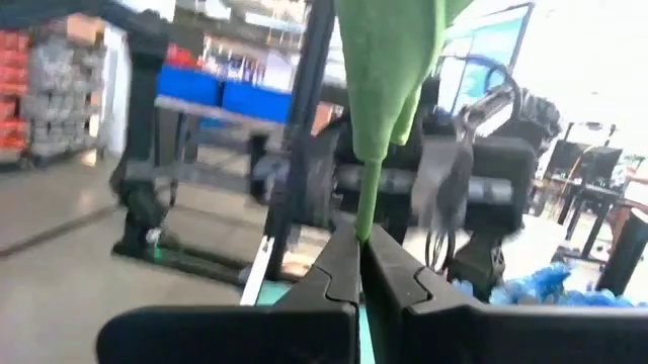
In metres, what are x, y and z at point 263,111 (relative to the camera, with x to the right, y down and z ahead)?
(-0.395, -0.434, 1.976)

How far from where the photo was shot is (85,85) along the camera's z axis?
3102 millimetres

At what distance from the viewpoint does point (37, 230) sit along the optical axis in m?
2.02

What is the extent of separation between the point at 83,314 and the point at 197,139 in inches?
64.32

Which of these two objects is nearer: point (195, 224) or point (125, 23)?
point (125, 23)

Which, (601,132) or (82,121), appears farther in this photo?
(601,132)

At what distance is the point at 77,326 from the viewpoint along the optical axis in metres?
1.42

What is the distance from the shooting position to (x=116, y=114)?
3.43m

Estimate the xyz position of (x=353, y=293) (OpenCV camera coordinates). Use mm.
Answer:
(5, 21, 63)

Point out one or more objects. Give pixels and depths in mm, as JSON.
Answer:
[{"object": "broad leaf", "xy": [390, 61], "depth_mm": 78}, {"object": "thin green stalk", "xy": [367, 206], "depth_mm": 95}]

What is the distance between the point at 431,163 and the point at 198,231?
2.50 m

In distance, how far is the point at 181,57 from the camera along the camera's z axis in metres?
1.95

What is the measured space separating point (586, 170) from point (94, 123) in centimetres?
532.4

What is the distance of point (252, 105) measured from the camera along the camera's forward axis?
196.0cm

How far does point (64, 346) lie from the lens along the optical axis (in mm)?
1312

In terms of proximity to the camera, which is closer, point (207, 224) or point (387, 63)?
point (387, 63)

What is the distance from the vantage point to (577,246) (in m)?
3.52

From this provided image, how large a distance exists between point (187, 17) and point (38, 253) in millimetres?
3247
